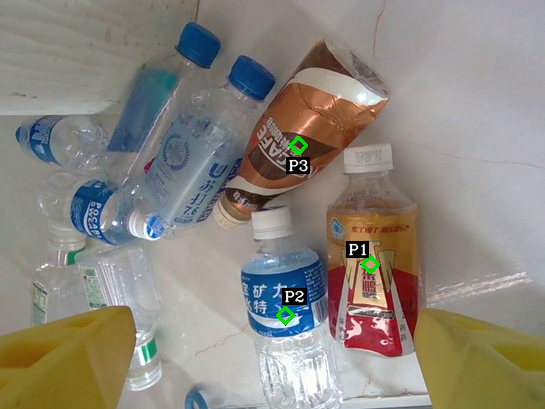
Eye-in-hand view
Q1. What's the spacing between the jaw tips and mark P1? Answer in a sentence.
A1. Measured at the fingertips, my distance to mark P1 is 12.0cm.

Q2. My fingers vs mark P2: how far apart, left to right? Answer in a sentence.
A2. The lateral shift required before the jaws line up with mark P2 is 0.8cm right.

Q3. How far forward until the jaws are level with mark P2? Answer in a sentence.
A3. The approach-axis offset between the TCP and mark P2 is 10.2cm.

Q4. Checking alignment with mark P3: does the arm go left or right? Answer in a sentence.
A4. With respect to the fingers, mark P3 is located on the right.

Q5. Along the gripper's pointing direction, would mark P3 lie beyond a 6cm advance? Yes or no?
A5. yes

